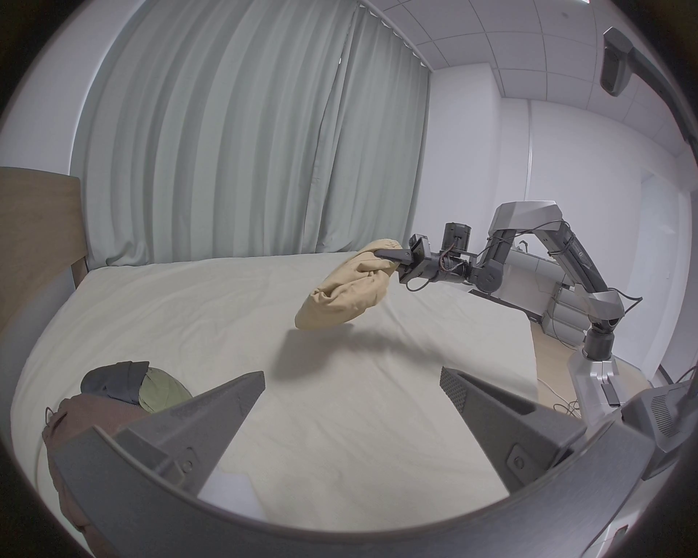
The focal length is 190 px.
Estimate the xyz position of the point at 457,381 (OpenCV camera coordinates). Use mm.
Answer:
(56, 52, 81)

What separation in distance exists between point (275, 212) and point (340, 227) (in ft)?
1.808

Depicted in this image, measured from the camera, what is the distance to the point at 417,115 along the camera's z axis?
1620 millimetres

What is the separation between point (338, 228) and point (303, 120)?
0.850 metres

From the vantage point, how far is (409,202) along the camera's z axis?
198.8 cm

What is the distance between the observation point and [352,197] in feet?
4.892

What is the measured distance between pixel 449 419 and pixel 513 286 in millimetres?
2603

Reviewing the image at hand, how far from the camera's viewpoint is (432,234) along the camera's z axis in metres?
2.036

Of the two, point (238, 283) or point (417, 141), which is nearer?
point (238, 283)

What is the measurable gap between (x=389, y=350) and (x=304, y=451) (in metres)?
0.319

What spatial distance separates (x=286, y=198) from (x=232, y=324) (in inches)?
39.00

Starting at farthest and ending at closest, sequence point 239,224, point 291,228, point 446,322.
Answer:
1. point 291,228
2. point 239,224
3. point 446,322

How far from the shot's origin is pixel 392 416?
0.953 ft

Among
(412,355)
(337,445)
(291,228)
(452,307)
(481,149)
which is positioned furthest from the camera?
(481,149)

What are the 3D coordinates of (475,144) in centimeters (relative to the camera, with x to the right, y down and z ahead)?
(137.2, -147.2, 153.1)

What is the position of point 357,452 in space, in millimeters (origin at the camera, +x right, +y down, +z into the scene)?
(12, 260, 222)

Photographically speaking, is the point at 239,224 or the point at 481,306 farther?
the point at 239,224

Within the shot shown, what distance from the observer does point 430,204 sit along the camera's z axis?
6.473 ft

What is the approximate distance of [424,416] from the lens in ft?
0.958

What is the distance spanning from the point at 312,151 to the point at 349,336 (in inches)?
49.46

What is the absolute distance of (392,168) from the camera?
1667mm

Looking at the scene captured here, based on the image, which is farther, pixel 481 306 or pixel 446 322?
pixel 481 306

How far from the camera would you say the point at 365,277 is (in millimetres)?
300
